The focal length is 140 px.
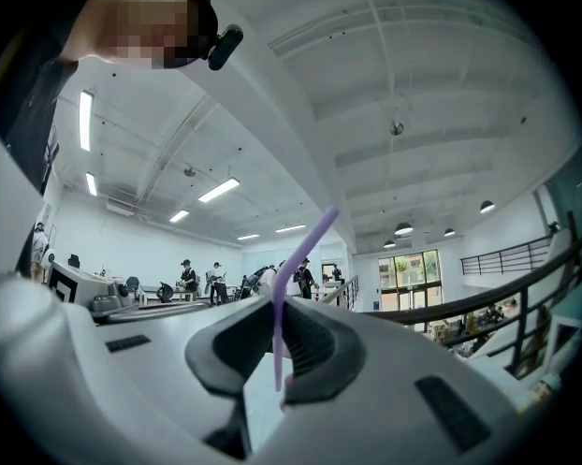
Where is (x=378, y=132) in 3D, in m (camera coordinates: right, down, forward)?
(1.739, -1.941, 2.186)

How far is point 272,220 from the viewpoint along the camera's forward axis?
6.026m

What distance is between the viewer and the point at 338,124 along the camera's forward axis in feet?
6.992

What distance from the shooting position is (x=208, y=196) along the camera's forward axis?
8.675 feet

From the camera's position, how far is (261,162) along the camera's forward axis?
2.959m

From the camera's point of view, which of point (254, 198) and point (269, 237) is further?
point (269, 237)

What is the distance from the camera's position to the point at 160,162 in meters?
2.158

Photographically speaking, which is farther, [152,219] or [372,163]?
[152,219]

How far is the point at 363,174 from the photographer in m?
3.423

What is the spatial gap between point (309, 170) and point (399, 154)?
2994mm

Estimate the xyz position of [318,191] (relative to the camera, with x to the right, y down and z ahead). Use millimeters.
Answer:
(319, -472, 1576)

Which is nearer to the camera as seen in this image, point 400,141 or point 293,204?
point 400,141

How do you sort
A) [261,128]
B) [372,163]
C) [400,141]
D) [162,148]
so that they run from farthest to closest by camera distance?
[372,163] > [400,141] > [162,148] > [261,128]

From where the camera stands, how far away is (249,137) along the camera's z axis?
2269mm

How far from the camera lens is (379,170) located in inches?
127.21

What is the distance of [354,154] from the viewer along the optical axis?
283.1cm

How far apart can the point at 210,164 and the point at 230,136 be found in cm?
99.1

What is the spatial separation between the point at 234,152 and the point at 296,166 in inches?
85.50

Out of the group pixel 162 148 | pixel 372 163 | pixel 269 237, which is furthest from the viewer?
pixel 269 237

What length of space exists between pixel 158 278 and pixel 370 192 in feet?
24.672

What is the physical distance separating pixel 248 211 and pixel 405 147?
5244mm

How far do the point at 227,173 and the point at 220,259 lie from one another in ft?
12.588

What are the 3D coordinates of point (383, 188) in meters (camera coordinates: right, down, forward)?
(2.869, -1.344, 3.879)
